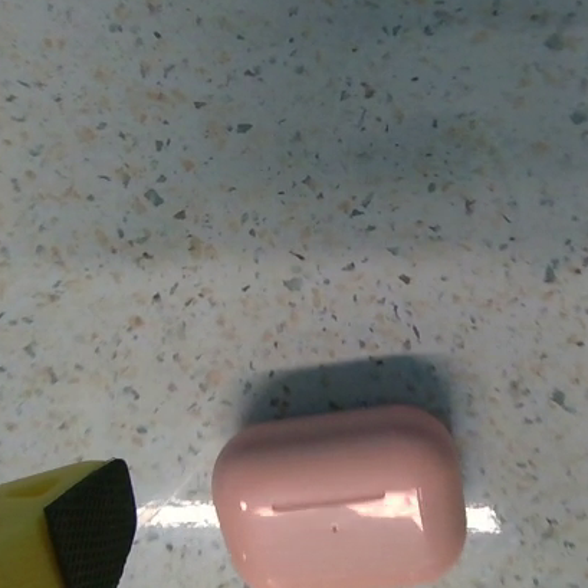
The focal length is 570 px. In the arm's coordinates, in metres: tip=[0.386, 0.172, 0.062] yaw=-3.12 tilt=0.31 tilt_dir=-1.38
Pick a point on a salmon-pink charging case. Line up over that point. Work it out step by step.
Salmon-pink charging case: pixel (338, 503)
Where the gripper would land: (388, 404)
Offset right in the picture ≈ -0.011 m
Offset up in the picture ≈ -0.021 m
Picture right, in the arm's axes = (cos(yaw), sin(yaw)) = (cos(-3.12), sin(-3.12)) = (-1.000, -0.022)
Picture up, in the arm's axes = (-sin(yaw), cos(yaw)) = (0.022, -1.000)
Move = offset right × picture right + offset up × picture up = -0.011 × (-1.000, -0.022) + (-0.021) × (0.022, -1.000) = (0.011, 0.021) m
New position = tip + move = (0.386, 0.172) + (0.011, 0.021) = (0.397, 0.193) m
Length of the move = √(0.011² + 0.021²) = 0.024 m
Lined up before the move (within 0.02 m)? 0.024 ≥ 0.02, so no
